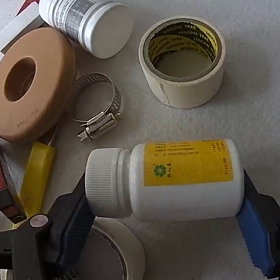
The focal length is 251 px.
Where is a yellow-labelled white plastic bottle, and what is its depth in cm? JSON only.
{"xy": [175, 181], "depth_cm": 8.9}
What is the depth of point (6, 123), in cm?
14.0
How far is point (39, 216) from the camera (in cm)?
7.4
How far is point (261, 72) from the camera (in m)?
0.154
